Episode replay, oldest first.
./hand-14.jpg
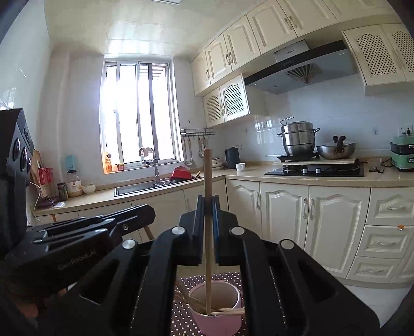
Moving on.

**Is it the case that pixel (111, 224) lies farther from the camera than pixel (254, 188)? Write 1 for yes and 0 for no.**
0

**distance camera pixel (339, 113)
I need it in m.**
around 0.98 m

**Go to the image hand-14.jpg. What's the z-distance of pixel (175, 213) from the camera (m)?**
around 1.20 m

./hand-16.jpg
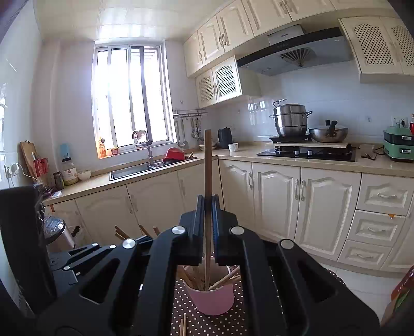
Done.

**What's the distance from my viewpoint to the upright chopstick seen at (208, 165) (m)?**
around 0.12 m

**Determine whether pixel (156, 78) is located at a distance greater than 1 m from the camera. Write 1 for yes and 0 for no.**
1

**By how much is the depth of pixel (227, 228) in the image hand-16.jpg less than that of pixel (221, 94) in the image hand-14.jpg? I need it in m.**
1.72 m

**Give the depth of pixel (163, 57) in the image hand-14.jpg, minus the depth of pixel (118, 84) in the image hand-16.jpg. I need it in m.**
0.31 m

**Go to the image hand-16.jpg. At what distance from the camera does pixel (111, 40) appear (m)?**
around 1.27 m

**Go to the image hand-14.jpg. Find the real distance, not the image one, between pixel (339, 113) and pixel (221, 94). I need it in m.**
around 1.33 m

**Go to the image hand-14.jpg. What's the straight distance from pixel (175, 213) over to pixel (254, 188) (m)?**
around 0.67 m

